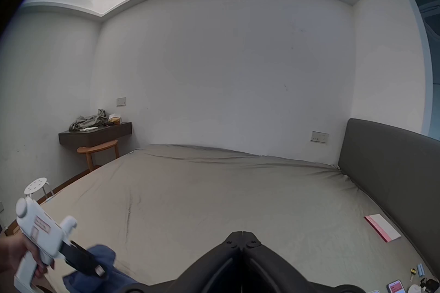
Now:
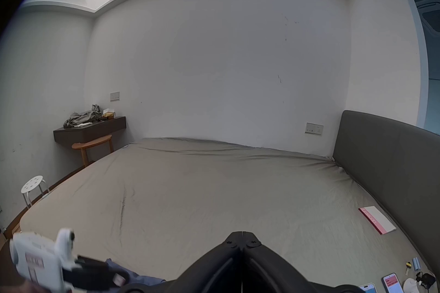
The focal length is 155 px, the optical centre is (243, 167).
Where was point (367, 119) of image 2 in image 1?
[373, 127]
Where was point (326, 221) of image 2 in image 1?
[333, 229]
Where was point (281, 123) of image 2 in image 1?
[287, 131]
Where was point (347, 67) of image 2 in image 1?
[352, 75]
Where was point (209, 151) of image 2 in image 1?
[215, 159]
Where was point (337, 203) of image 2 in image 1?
[343, 212]
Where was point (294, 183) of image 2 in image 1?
[300, 191]
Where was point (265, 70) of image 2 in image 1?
[271, 79]
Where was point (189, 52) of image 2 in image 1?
[196, 59]
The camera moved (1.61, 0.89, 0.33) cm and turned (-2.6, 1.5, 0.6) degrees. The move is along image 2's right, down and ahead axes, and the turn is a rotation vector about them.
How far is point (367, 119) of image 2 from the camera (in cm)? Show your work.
Same point in image 1: (373, 127)
Lens distortion: too large to triangulate
Estimated depth ≈ 85.4 cm
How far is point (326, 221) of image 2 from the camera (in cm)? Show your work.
Same point in image 1: (333, 229)
Lens distortion: too large to triangulate
Estimated depth ≈ 58.7 cm
